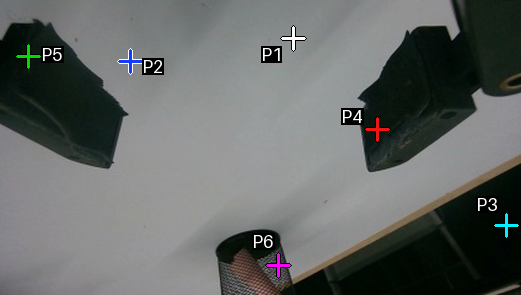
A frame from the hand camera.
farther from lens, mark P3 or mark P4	mark P3
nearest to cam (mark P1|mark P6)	mark P1
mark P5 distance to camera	0.06m
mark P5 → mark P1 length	0.12m
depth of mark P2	0.14m
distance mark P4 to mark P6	0.26m
